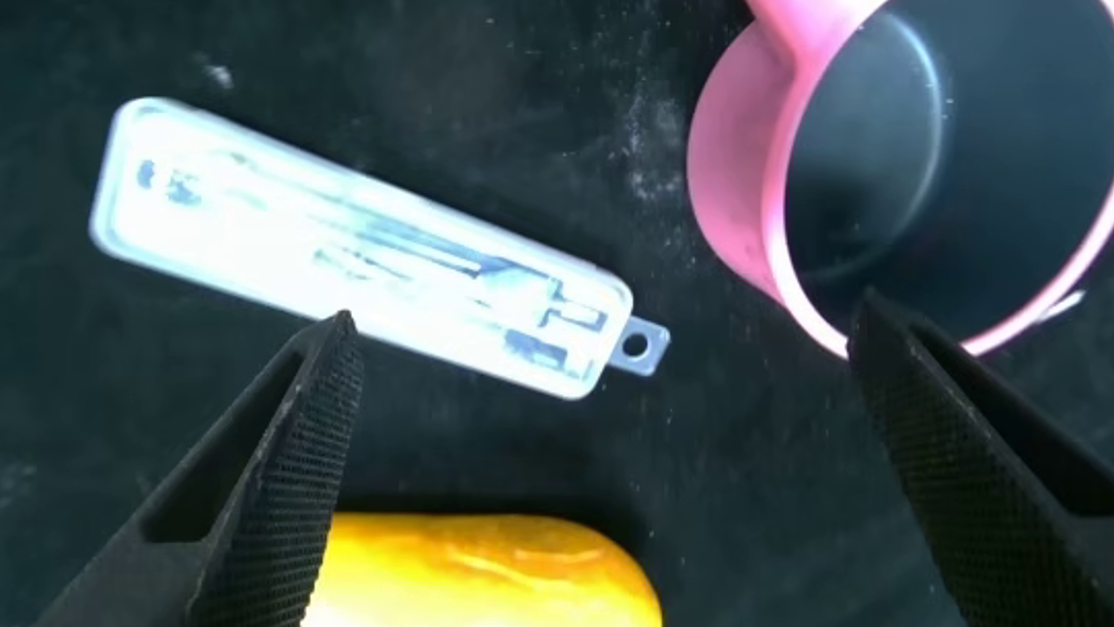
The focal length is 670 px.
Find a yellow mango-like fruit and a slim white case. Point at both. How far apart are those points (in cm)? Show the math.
Yellow mango-like fruit: pixel (473, 611), depth: about 17.2 cm
Slim white case: pixel (356, 249), depth: about 15.8 cm
Difference in the image plane: about 9.5 cm
Depth difference = 17.2 - 15.8 = 1.4 cm
Distance = sqrt(difference in the image plane^2 + depth difference^2) = sqrt(9.5^2 + 1.4^2) = 9.6 cm
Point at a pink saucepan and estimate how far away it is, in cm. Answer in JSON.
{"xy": [932, 149], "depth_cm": 19.0}
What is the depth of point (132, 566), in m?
0.070
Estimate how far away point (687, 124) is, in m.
0.174
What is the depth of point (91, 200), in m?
0.151
